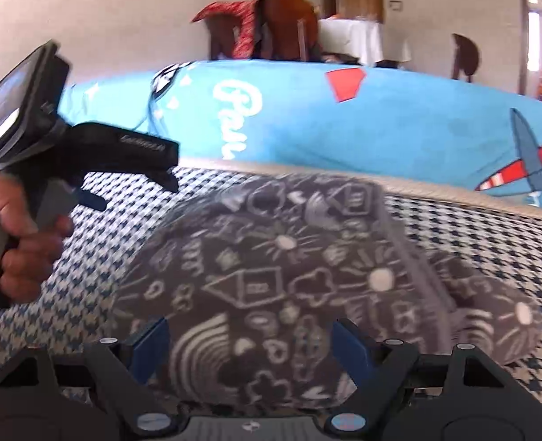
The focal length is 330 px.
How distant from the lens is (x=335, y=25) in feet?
5.56

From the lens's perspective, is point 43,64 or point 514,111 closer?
point 43,64

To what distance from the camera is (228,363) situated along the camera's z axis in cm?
16.6

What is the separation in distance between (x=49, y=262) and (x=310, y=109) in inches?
16.29

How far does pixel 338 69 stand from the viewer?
47.2 centimetres

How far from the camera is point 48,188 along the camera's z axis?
0.20 meters

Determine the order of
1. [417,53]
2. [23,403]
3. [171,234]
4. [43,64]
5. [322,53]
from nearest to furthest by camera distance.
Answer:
[23,403]
[43,64]
[171,234]
[322,53]
[417,53]

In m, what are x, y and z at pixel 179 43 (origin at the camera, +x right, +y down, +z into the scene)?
(-0.535, -1.097, 1.777)

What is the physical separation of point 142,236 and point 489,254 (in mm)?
407

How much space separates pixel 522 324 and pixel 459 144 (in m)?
0.33

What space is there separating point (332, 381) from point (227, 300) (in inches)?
3.17

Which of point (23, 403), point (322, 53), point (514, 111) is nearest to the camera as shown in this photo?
point (23, 403)

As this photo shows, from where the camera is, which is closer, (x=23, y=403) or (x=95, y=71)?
(x=23, y=403)

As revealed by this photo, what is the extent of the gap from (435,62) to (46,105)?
4152 mm

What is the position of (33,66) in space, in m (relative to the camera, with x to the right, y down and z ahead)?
(-0.155, -0.108, 0.162)

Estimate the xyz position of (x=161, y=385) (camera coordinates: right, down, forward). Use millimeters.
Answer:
(-60, 91, 161)

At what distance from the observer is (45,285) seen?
304 millimetres

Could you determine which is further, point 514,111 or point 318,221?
point 514,111

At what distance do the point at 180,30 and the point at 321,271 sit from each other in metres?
2.03

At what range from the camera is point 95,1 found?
4.136 feet

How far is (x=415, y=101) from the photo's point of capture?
43.3cm

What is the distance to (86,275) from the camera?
12.68 inches

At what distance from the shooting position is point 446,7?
2.87m
